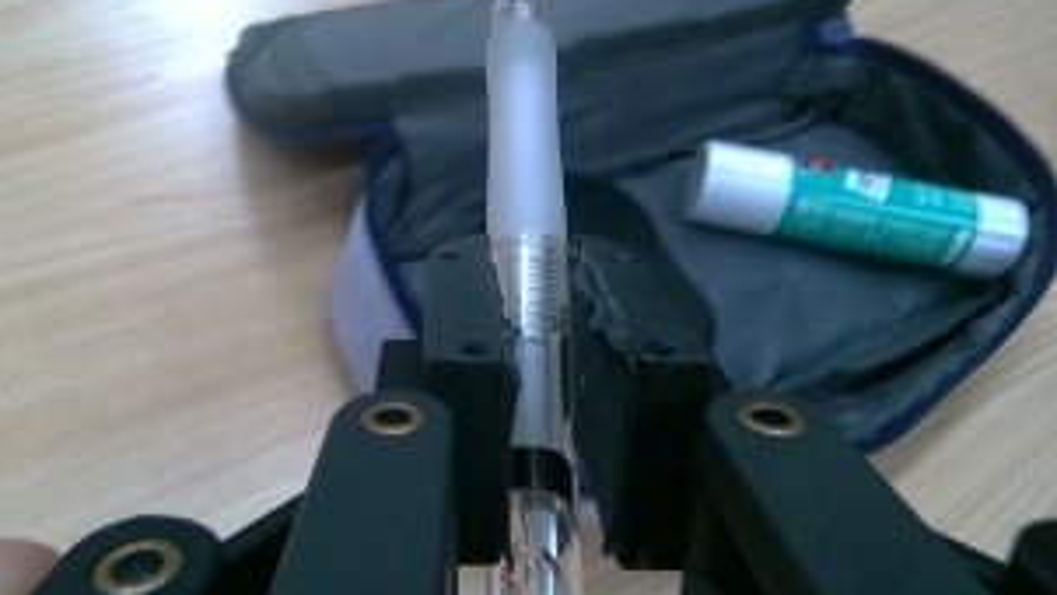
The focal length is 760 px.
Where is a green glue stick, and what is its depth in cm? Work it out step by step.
Position in the image: (761, 194)
Edge pixels: (690, 177), (1023, 244)
Size in the image = √((1023 − 690)² + (244 − 177)²) = 340 px
Real size ≈ 9.9 cm
Depth = focal length × real size / size in the image = 760 × 9.9 / 340 = 22.1 cm
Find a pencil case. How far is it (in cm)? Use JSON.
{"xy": [712, 50], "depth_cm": 24.8}
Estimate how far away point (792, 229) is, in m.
0.232
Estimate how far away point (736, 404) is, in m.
0.076
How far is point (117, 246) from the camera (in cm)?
23.0
